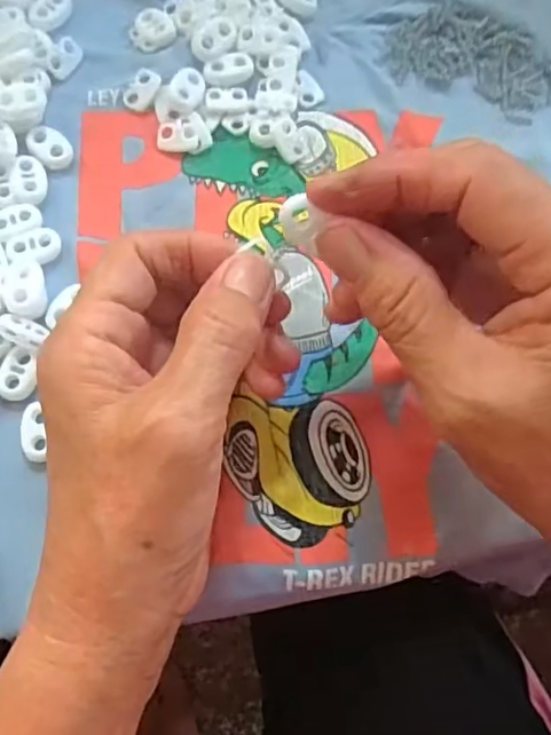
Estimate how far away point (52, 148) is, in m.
0.289
